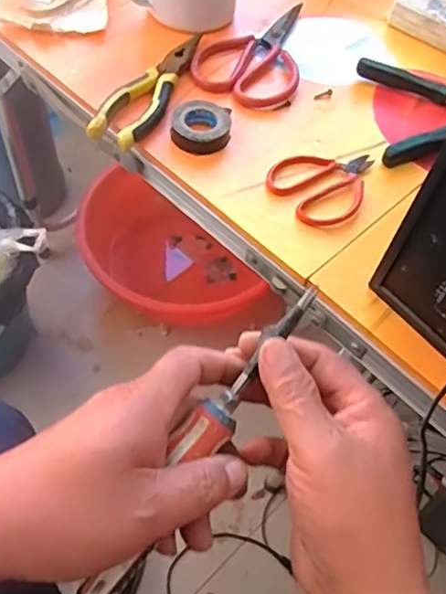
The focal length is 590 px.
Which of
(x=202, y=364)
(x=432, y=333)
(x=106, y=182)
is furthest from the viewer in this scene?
(x=106, y=182)

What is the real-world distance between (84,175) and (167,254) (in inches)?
11.04

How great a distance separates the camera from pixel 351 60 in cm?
62.8

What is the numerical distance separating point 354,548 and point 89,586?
124 millimetres

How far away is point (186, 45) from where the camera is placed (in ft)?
1.990

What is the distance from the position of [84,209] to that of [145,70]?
0.524 meters

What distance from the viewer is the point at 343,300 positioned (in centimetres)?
46.5

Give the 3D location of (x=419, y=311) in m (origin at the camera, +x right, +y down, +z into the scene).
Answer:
(0.147, 0.010, 0.442)

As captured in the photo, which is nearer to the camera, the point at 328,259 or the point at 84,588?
the point at 84,588

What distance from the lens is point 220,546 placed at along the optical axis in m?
0.847

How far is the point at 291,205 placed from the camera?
51.1cm

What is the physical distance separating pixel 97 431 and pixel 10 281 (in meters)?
0.593

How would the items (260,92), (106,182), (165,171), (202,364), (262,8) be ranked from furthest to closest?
(106,182), (262,8), (260,92), (165,171), (202,364)

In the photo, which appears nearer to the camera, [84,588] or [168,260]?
[84,588]

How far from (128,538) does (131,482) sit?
22mm

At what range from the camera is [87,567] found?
0.813ft

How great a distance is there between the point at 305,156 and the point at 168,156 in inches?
4.97

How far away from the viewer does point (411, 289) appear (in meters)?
0.439

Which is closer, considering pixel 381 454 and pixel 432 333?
pixel 381 454

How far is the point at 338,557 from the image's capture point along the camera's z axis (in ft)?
0.847

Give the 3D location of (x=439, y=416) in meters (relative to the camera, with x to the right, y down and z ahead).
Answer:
(0.160, 0.088, 0.441)

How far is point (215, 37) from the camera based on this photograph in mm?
629

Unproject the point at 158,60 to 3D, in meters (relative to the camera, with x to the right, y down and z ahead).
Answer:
(-0.064, -0.234, 0.584)
